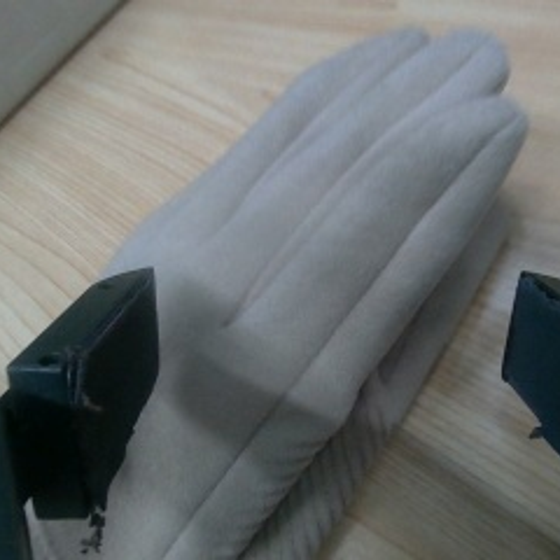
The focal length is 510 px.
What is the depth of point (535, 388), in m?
0.085
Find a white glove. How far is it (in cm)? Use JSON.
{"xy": [304, 246], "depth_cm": 9.2}
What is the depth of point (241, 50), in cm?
22.1
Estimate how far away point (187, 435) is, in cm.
9.0
